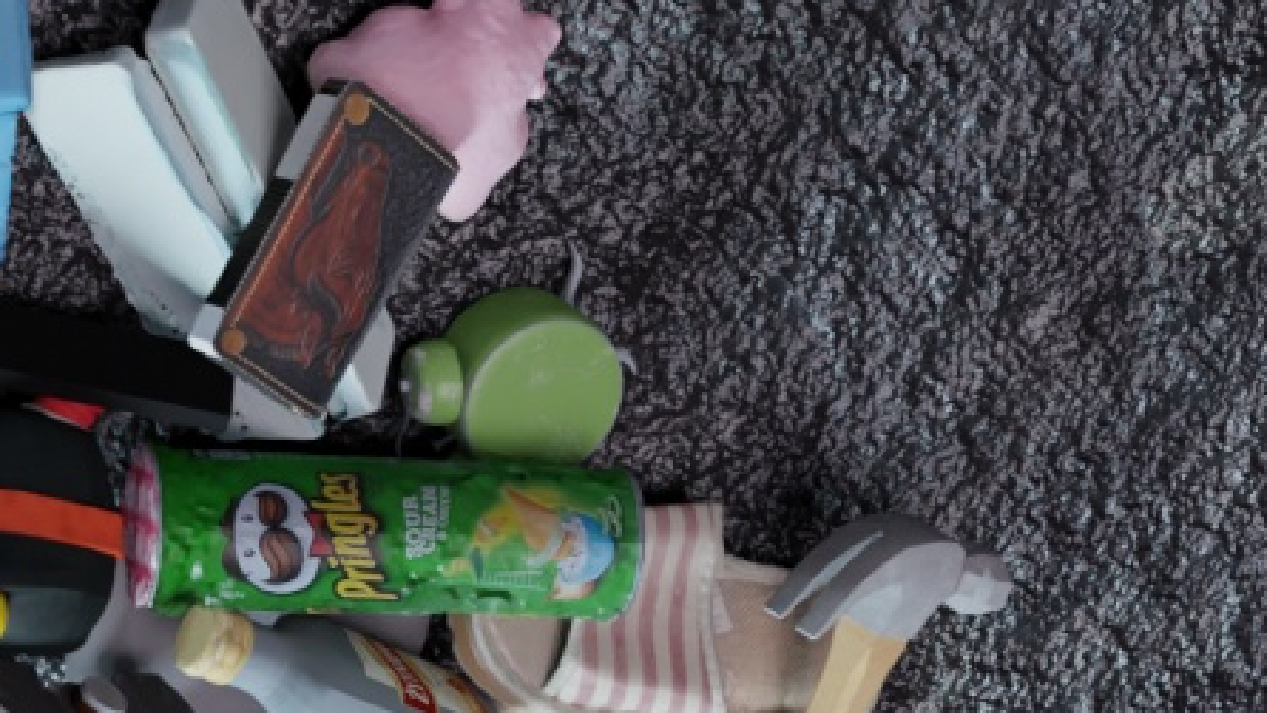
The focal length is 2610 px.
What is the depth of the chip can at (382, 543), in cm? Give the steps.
Edges: (128, 530), (640, 536)
Actual size across the view: about 22.3 cm
Apparent size = sqrt((640 - 128)^2 + (536 - 530)^2) = 512 px
Distance = focal length * actual size / apparent size = 2610 * 22.3 / 512 = 113.7 cm
